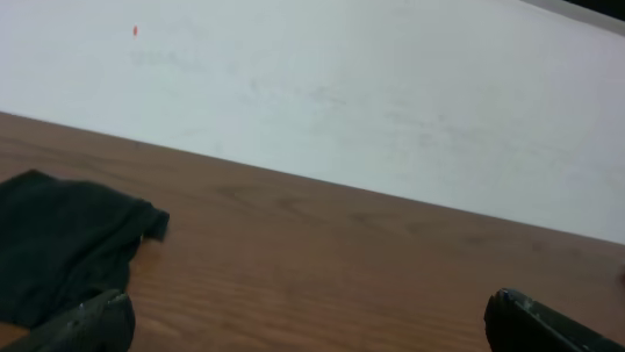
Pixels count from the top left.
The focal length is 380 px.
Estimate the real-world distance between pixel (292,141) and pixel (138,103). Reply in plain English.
The 3D distance between pixel (292,141) and pixel (138,103) comes to 23.7 cm.
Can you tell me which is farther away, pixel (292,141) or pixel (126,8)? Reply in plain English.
Between pixel (292,141) and pixel (126,8), the one lying at greater depth is pixel (292,141).
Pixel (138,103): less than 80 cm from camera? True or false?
true
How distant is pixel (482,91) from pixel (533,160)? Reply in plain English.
Measured point to point, pixel (533,160) and pixel (482,91) are 17.5 cm apart.
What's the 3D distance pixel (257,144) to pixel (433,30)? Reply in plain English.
From pixel (257,144) to pixel (433,30) it is 31.7 cm.
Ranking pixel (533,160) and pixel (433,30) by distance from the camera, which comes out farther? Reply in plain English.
Comparing pixel (533,160) with pixel (433,30), the object at greater depth is pixel (533,160).
